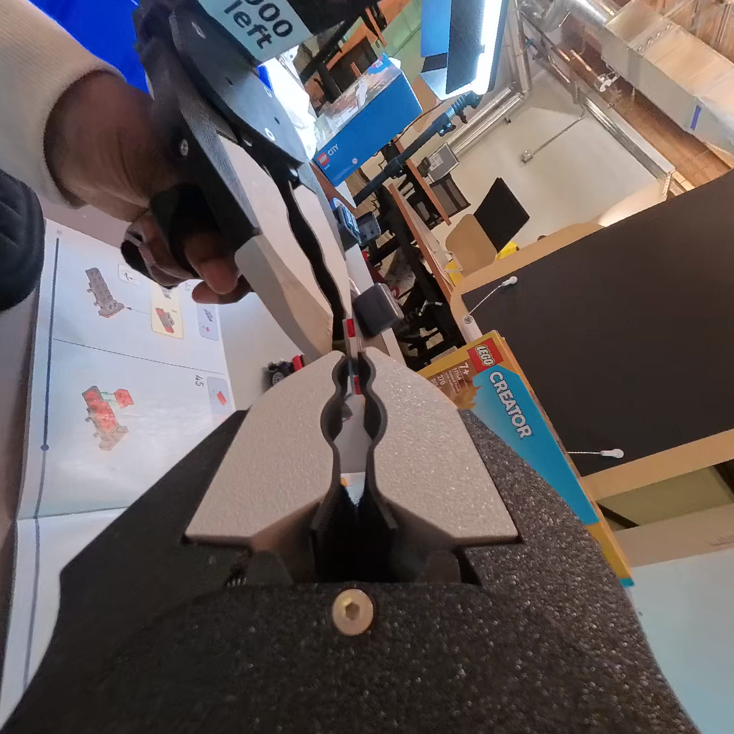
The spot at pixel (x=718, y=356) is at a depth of sixteen inches.
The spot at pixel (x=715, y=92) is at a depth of one hundred one inches.
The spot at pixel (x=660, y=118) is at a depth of one hundred fifty-two inches.
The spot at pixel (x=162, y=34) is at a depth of five inches.
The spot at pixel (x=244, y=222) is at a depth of five inches.
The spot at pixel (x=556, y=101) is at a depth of one hundred ninety-four inches.
